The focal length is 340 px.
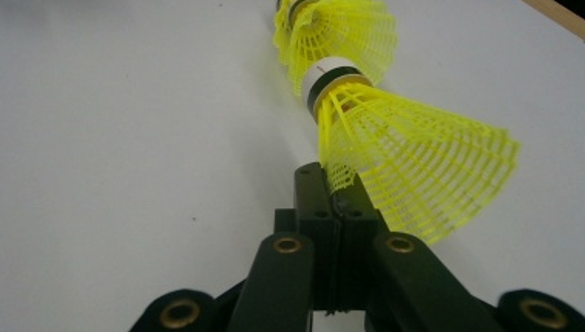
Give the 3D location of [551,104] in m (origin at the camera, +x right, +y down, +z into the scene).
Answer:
(0.184, -0.044, 0.236)

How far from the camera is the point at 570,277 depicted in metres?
0.155

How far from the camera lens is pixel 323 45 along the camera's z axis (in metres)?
0.212

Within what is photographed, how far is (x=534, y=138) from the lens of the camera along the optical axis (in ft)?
0.694

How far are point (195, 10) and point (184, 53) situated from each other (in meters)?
0.055

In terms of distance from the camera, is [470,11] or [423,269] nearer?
[423,269]

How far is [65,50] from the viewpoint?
0.208m

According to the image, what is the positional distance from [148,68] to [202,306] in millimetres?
187

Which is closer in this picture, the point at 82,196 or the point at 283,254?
the point at 283,254

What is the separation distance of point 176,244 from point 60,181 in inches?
2.55

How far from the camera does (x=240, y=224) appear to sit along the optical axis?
0.153m

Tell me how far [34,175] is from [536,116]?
11.68 inches

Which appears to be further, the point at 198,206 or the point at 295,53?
the point at 295,53

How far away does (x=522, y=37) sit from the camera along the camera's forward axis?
289 millimetres

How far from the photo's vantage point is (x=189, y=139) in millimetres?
179

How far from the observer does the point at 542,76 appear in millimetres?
256

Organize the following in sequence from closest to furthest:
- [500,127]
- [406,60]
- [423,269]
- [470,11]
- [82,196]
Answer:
[423,269], [82,196], [500,127], [406,60], [470,11]

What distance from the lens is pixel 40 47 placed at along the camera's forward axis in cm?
20.7

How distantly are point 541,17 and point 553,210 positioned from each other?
23.4 centimetres

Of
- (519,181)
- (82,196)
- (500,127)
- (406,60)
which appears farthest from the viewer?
(406,60)

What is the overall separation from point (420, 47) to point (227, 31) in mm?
148

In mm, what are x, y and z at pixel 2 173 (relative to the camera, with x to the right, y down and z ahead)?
(-134, 4, 154)

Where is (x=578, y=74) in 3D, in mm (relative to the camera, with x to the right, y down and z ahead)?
(225, -72, 262)
